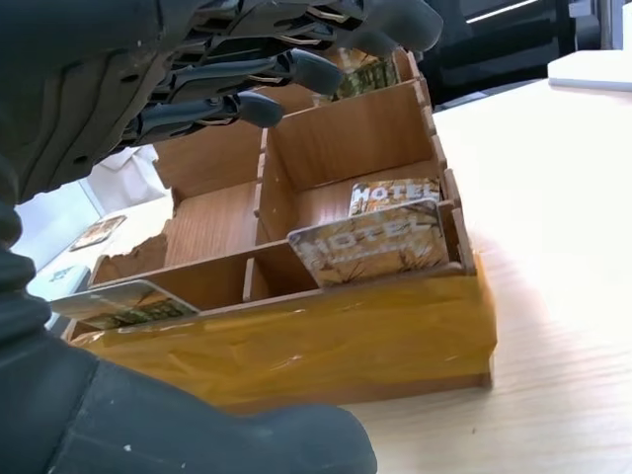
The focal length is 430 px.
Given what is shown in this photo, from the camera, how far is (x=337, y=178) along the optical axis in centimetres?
26.7

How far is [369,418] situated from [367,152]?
0.148 metres

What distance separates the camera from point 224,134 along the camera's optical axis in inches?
11.44

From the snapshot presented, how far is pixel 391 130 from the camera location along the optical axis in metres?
0.247

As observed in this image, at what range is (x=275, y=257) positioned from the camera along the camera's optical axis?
193mm

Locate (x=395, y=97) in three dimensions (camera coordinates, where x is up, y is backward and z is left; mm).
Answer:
(78, -237, -45)

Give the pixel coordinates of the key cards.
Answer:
(375,237)

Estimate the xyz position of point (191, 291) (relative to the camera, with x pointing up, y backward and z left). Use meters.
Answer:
(-0.027, -0.208, 0.060)

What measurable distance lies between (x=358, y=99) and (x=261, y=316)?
0.448ft

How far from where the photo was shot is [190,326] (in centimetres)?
18.3

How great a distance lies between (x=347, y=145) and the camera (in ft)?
0.839

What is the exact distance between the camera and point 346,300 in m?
0.165

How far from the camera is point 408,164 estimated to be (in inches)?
10.08
